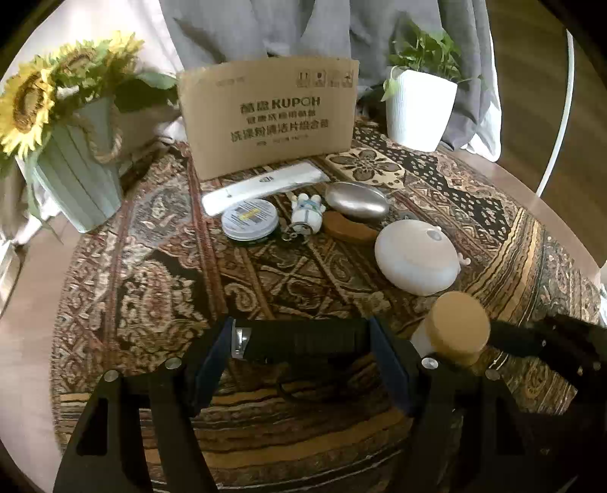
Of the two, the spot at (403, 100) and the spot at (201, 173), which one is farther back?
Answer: spot at (403, 100)
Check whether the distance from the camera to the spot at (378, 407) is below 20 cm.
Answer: Yes
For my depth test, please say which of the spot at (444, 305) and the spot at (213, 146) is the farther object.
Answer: spot at (213, 146)
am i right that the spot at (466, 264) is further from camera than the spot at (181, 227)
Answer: No
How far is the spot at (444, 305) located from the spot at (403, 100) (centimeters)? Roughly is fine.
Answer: 37
